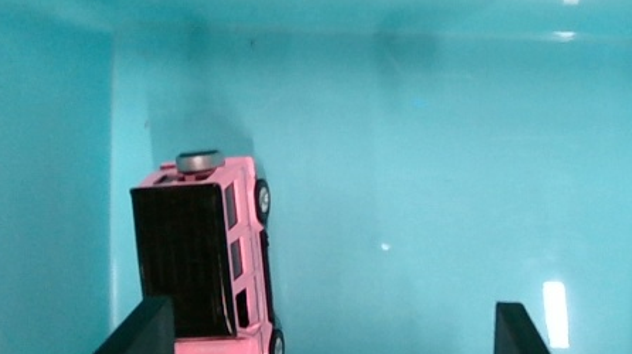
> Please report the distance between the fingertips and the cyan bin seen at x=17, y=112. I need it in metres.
0.154 m
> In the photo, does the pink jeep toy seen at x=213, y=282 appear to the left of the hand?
yes
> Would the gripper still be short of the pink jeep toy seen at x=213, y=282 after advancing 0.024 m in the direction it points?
yes
